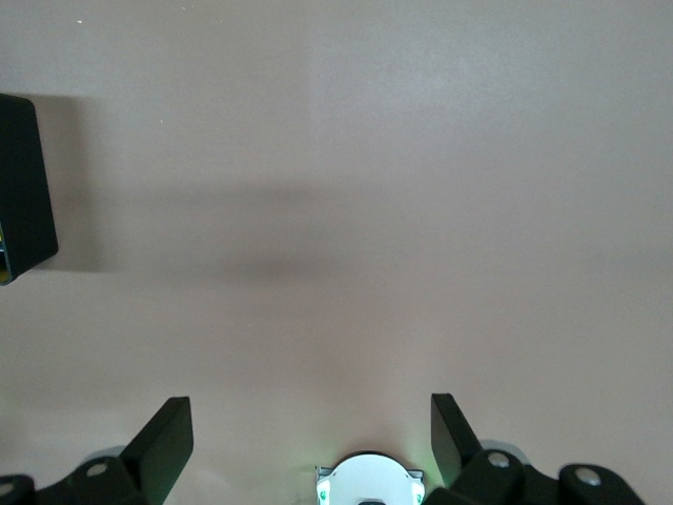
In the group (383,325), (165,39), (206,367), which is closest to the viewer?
(165,39)

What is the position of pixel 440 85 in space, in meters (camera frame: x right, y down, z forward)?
(0.130, -0.217, 0.521)

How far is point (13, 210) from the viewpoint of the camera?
51.2cm

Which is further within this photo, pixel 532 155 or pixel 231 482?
pixel 231 482

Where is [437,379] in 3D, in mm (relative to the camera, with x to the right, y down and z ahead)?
(159, 201, 652)

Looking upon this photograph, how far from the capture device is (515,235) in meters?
0.575

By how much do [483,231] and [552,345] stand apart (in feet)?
0.718

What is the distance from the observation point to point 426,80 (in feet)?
1.706

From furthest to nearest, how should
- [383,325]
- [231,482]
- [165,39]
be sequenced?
[231,482], [383,325], [165,39]

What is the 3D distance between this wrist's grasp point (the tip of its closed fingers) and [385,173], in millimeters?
436

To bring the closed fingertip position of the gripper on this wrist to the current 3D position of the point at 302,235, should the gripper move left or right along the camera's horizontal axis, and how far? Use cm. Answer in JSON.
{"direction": "left", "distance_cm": 4.3}

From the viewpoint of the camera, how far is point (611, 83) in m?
0.510

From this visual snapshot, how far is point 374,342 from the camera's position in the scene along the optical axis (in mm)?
638

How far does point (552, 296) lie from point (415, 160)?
0.946 ft

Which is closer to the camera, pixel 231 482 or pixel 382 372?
pixel 382 372

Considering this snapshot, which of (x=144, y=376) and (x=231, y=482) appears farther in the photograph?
(x=231, y=482)

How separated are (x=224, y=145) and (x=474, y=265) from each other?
15.47 inches

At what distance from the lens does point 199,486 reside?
29.52 inches

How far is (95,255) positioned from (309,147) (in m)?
0.369

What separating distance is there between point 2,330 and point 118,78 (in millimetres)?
464

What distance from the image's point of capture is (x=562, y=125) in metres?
0.528

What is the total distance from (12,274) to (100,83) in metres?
0.274

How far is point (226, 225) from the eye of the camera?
0.592 m

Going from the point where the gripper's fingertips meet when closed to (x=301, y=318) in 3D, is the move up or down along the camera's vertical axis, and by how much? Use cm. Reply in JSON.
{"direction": "down", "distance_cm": 4.0}

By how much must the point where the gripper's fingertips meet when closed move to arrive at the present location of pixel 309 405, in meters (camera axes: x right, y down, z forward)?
(-0.039, 0.194, 0.517)

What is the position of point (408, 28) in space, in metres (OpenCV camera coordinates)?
(0.086, -0.280, 0.503)

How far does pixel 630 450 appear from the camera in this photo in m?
0.675
